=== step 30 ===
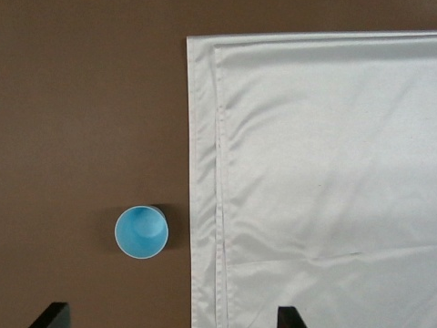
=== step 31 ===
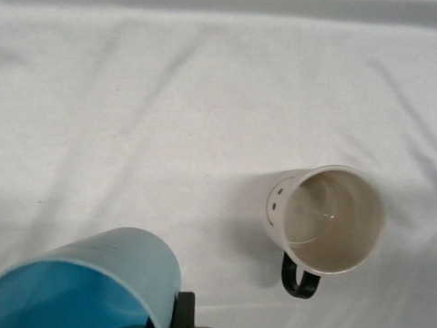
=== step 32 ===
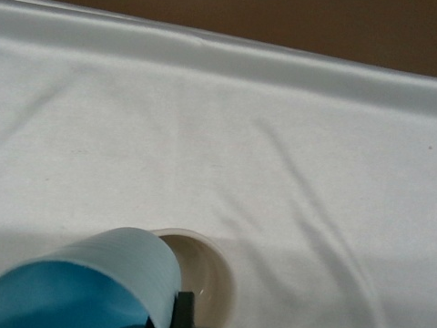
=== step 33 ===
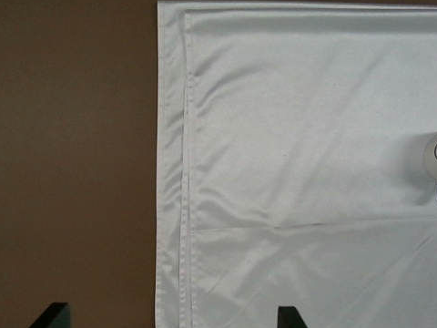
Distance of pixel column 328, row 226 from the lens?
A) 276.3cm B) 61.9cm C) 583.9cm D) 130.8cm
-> B
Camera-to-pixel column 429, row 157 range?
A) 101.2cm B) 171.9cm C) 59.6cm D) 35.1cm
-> C
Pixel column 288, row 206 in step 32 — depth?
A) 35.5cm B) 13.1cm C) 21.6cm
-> A
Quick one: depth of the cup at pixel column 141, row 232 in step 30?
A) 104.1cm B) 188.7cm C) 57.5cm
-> C
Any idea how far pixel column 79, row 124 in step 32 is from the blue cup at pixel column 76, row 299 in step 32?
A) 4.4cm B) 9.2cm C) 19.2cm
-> C
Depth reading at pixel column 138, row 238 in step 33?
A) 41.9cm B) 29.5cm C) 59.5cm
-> C
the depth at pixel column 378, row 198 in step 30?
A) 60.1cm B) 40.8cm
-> A
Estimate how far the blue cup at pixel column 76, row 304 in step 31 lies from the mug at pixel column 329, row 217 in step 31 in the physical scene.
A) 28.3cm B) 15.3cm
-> A
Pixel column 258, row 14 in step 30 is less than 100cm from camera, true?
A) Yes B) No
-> A
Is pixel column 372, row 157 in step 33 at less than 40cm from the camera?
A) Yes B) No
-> B
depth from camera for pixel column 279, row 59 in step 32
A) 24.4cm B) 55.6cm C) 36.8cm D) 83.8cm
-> C
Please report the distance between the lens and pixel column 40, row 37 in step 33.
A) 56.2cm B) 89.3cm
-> A
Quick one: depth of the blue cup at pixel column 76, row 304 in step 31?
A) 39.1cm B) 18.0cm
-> B
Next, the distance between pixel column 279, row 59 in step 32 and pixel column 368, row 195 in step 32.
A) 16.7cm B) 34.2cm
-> A
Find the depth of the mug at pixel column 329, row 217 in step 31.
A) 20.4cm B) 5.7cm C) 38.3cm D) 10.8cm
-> C
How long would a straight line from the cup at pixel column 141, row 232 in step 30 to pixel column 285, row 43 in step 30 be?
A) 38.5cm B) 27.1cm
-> A
